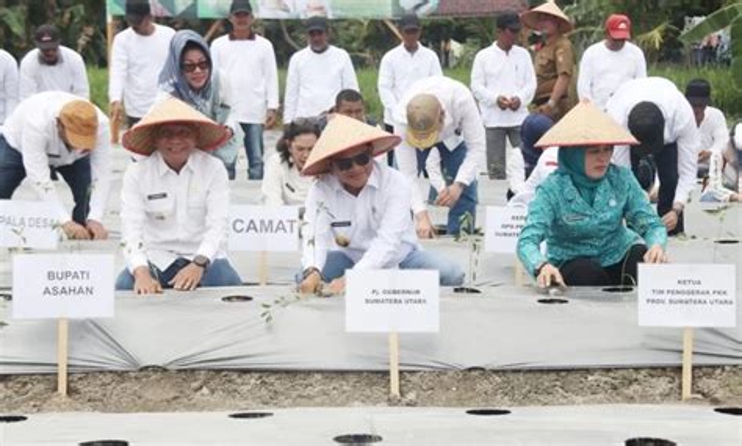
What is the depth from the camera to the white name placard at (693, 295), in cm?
424.2
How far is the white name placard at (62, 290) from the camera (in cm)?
424.6
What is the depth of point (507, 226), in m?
5.371
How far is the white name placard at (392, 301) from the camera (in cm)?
416.4
